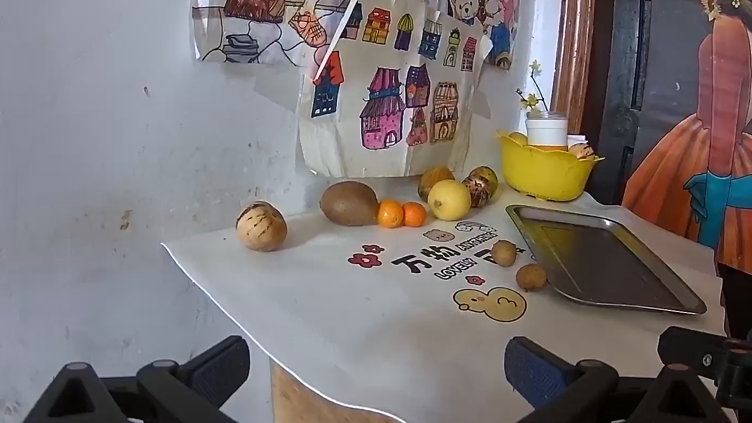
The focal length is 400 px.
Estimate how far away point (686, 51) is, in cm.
68.5
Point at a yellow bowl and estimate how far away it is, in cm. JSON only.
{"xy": [545, 174], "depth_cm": 65.6}
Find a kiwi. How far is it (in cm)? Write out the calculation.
Pixel: (350, 203)
Opposite edges: (319, 203), (378, 203)
Apparent span = 378 − 319 = 59 px
Real span ≈ 6.7 cm
Depth = focal length × real span / apparent span = 400 × 6.7 / 59 = 45.4 cm
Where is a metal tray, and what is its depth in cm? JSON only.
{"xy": [593, 259], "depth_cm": 45.8}
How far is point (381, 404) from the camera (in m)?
0.211
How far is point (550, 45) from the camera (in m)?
0.735
